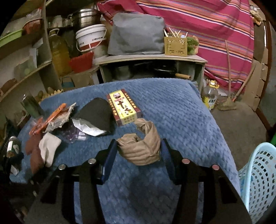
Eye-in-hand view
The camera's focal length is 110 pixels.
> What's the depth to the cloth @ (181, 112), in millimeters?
234
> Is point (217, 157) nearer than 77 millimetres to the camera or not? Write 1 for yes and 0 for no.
0
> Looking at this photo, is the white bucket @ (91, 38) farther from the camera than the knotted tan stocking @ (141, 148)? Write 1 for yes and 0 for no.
1
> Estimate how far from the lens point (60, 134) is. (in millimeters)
220
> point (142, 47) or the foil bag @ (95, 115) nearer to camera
foil bag @ (95, 115)
